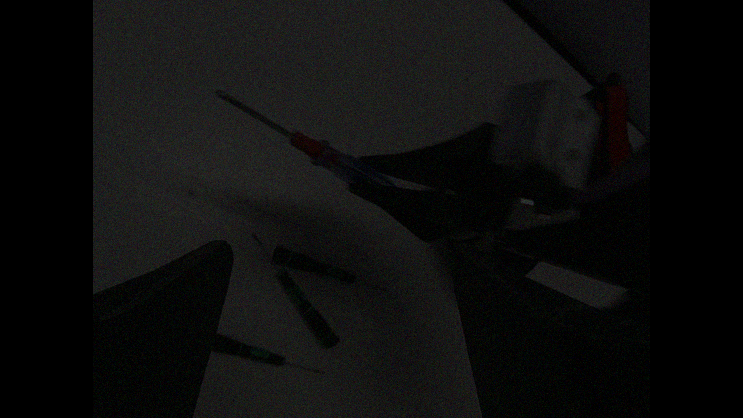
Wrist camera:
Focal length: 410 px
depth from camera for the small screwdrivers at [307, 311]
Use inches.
About 17 inches from the camera.
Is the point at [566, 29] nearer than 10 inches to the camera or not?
No.
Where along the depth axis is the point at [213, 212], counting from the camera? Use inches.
Maybe 16 inches.
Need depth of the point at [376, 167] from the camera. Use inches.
It's about 12 inches away.
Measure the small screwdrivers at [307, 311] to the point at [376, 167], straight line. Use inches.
Straight line: 7 inches.
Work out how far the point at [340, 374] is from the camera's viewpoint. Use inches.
Approximately 17 inches.
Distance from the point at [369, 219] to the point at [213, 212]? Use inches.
About 7 inches.
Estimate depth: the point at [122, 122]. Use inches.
Roughly 14 inches from the viewpoint.
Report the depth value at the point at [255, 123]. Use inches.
It's about 17 inches away.
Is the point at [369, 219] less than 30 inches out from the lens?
Yes.
